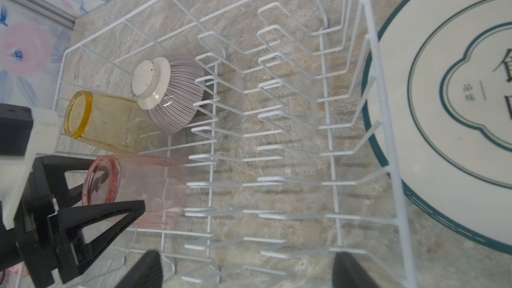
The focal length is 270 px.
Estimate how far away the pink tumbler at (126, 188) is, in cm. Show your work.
Actual size ≈ 12.7 cm
Endpoints: (83, 185), (187, 194)
Size in pixels = sqrt((187 - 83)^2 + (194 - 185)^2) = 104 px
Depth = focal length * actual size / size in pixels = 270 * 12.7 / 104 = 33.0 cm
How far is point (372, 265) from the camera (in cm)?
23.1
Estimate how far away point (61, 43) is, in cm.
79.9
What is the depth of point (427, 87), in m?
0.212
